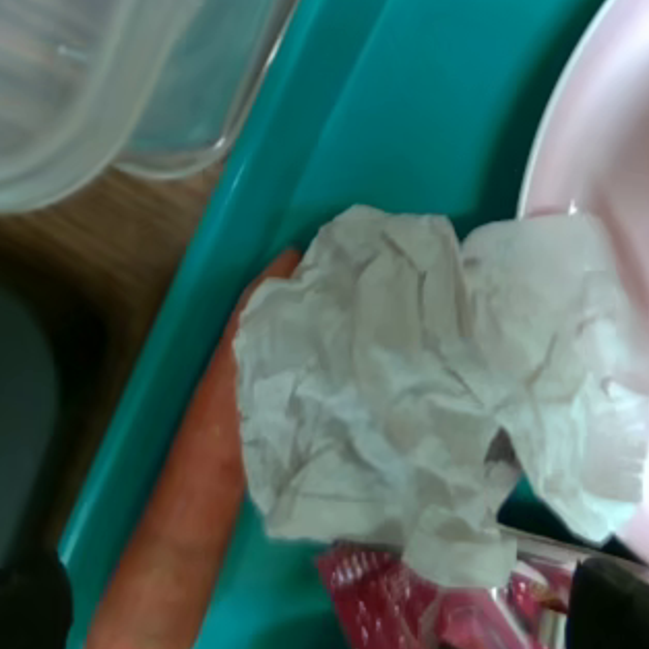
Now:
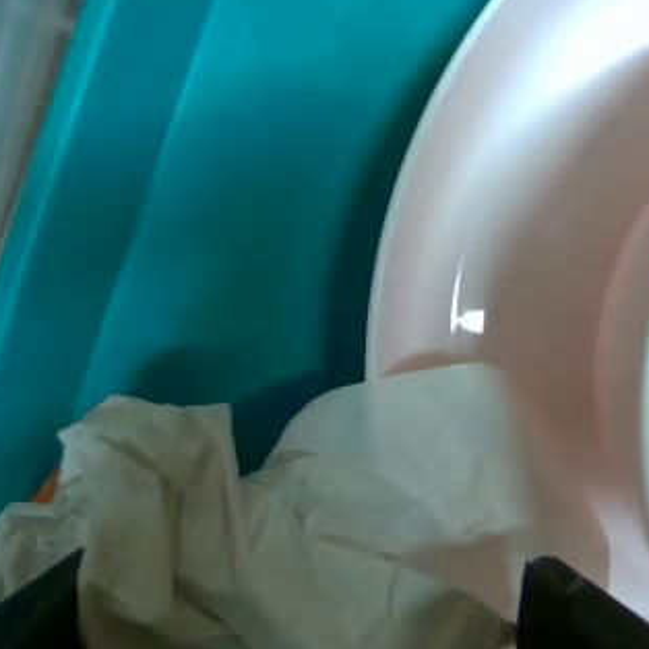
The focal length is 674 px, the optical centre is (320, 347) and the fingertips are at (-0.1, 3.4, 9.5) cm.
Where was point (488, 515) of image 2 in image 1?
[593, 315]
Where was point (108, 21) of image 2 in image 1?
out of view
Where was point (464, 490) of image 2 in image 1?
[577, 297]
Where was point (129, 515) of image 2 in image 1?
[384, 287]
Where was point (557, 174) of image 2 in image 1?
out of view
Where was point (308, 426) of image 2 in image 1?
[478, 243]
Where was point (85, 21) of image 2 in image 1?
out of view
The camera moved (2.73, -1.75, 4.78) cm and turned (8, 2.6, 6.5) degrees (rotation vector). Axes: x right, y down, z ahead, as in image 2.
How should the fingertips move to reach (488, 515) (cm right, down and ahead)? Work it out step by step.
Same point in image 1: (593, 315)
Lens distortion: small
Without the rotation = (593, 315) rotated by (-8, -2.6, -6.5) degrees = (558, 380)
Disparity in y = 380 - 515 = -135 px
Pixels from centre = 380 - 347 = 33 px
Depth = (focal length * move down - pixels from centre * move ahead) / disparity = (674 * (-1.75) - 33 * 4.78) / (-135) = (-1179.5 - 157.74) / (-135) = -1337.24 / (-135) = 9.9 cm
Right of the camera = (x - centre x) * depth / focal length = (488 - 320) * 9.9 / 674 = 2.5 cm
Down from the camera = (y - centre y) * depth / focal length = (515 - 347) * 9.9 / 674 = 2.5 cm
Offset = (right, down, depth) - fingertips = (2.5, 2.5, 9.9) - (-0.1, 3.4, 9.5) = (2.6, -0.9, 0.4) cm
Is that point where the fingertips would close? maybe
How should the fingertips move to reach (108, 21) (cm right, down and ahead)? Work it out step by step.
Same point in image 1: out of view, so can't triangulate
Depth ~ 11.4 cm
Right of the camera = (x - centre x) * depth / focal length = (108 - 320) * 11.4 / 674 = -3.6 cm
Down from the camera = (y - centre y) * depth / focal length = (21 - 347) * 11.4 / 674 = -5.5 cm
Offset = (right, down, depth) - fingertips = (-3.6, -5.5, 11.4) - (-0.1, 3.4, 9.5) = (-3.5, -8.9, 1.9) cm
Is that point where the fingertips would close? no
